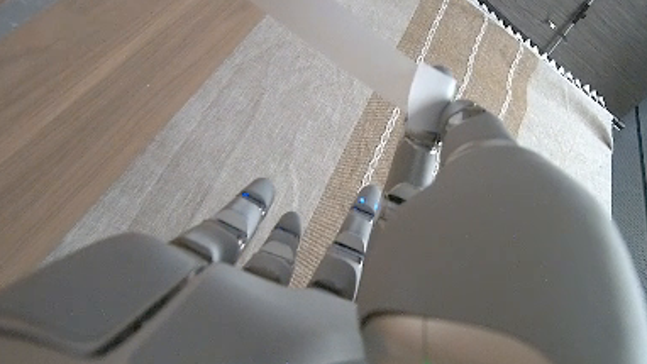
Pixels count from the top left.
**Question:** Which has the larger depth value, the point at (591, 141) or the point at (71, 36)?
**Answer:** point at (591, 141)

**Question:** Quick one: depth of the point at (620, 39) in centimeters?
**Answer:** 175.6

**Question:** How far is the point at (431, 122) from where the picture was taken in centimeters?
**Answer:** 12.7

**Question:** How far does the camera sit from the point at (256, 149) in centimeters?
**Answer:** 58.0

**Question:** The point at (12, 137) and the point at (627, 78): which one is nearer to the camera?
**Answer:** point at (12, 137)

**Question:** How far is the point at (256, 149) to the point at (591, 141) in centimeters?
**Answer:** 84.1

